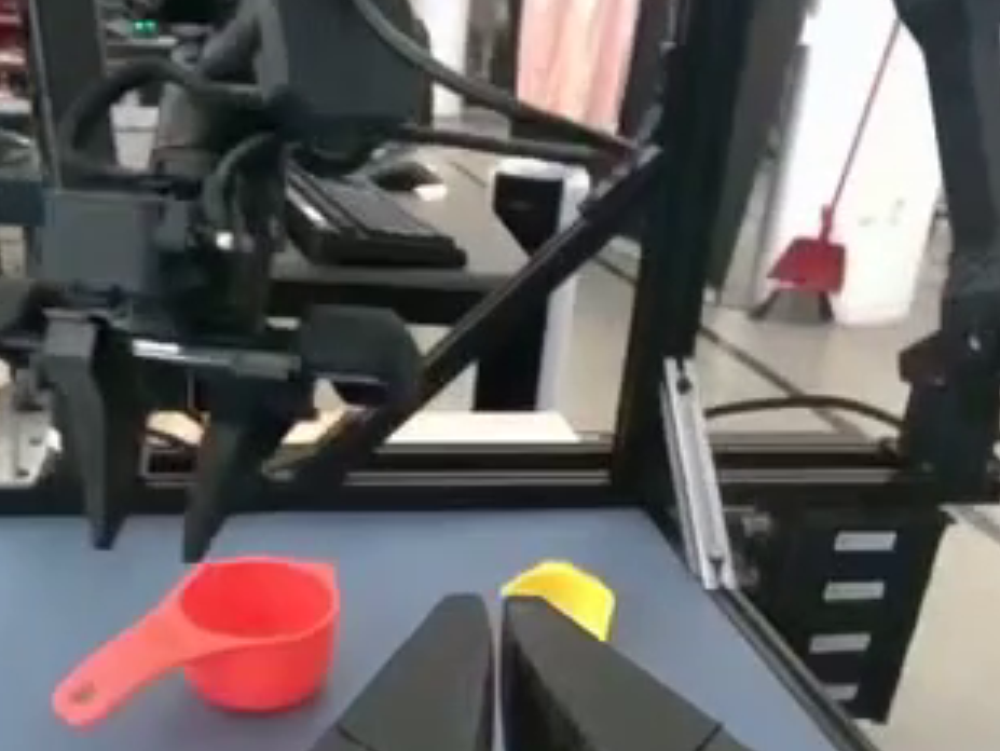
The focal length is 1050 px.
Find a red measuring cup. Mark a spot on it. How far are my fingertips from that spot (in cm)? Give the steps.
Where the fingertips would meet: at (498, 641), depth ~ 11.0 cm
Red measuring cup: at (231, 655), depth ~ 45.7 cm
Forward = object depth - fingertip depth = 45.7 - 11.0 = 34.7 cm
Right of the fingertips ~ -8.4 cm
Down from the fingertips ~ 6.7 cm
Distance = sqrt(forward**2 + right**2 + down**2) = sqrt(34.7**2 + (-8.4)**2 + 6.7**2) = 36.3 cm
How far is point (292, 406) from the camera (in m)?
0.407
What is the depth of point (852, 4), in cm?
358.7
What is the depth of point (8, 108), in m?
1.098
